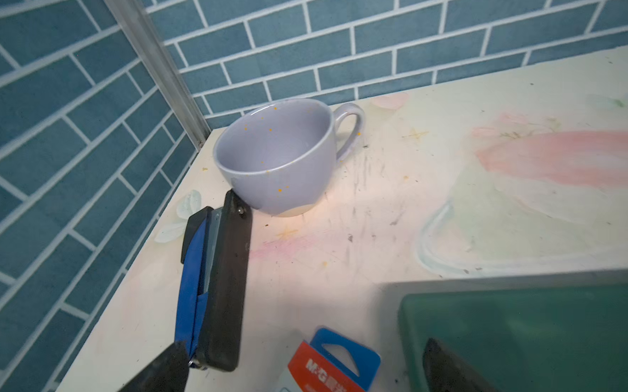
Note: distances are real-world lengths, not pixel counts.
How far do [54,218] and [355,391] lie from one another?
0.346m

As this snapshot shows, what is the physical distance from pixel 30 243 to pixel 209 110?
1.061 feet

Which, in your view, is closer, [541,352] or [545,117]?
[541,352]

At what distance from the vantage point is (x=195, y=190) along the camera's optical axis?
334 mm

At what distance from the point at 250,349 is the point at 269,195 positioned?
0.377ft

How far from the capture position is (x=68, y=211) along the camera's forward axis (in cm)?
26.8

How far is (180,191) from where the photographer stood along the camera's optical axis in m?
0.343

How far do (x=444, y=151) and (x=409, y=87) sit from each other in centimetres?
18.6

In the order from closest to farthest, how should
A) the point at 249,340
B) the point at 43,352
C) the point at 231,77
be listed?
the point at 249,340, the point at 43,352, the point at 231,77

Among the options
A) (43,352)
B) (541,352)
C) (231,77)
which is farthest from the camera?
(231,77)

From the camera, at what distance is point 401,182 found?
0.248 metres

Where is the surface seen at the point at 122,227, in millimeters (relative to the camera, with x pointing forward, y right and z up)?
(328, -273, -41)

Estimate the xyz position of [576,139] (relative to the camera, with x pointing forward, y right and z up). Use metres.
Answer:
(0.244, 0.254, 0.051)

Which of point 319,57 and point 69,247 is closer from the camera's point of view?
point 69,247

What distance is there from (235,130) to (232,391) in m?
0.221

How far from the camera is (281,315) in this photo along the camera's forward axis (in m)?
0.181

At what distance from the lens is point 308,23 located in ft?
1.200

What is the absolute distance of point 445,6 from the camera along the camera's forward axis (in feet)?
1.122

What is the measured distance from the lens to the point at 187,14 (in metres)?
0.369

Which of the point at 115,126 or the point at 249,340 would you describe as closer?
the point at 249,340

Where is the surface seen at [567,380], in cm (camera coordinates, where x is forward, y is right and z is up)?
(11.2, 11.9, -8.1)

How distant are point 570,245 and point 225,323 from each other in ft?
0.841

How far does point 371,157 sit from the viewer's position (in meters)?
0.284
